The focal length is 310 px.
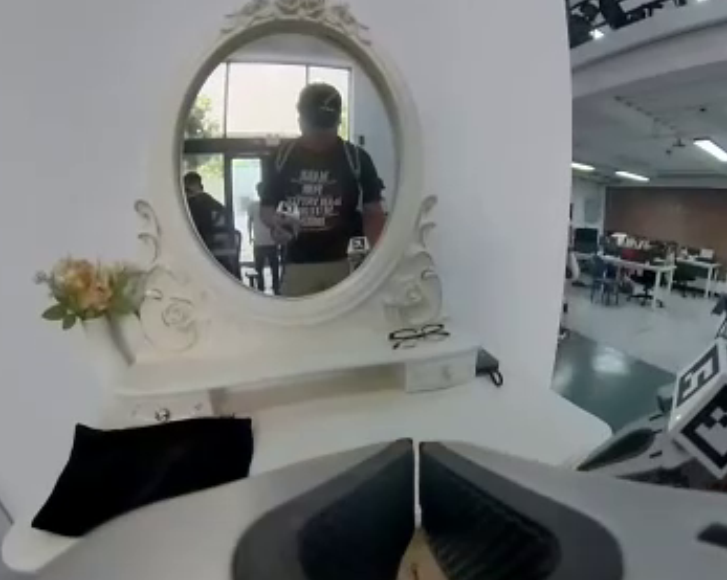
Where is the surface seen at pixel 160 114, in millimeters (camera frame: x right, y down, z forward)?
(-386, -323, 507)

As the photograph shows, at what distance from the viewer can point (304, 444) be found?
19.74 inches

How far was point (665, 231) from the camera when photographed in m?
4.141

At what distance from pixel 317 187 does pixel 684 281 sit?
684.7cm

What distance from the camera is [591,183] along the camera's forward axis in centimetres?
465.0

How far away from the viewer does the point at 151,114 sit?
0.502 m

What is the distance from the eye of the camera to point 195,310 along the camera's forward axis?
613mm

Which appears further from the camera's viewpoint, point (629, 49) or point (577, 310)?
point (577, 310)

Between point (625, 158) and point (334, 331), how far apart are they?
5922mm

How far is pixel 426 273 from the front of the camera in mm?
717

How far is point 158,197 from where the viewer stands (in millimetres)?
544

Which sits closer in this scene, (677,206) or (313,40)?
(313,40)

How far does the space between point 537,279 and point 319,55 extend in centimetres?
81.0

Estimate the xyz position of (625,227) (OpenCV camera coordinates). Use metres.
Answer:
(4.930, -1.227, 4.742)

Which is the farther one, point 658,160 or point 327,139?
point 658,160

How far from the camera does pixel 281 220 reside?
2.118 feet

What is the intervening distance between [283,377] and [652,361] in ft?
11.761
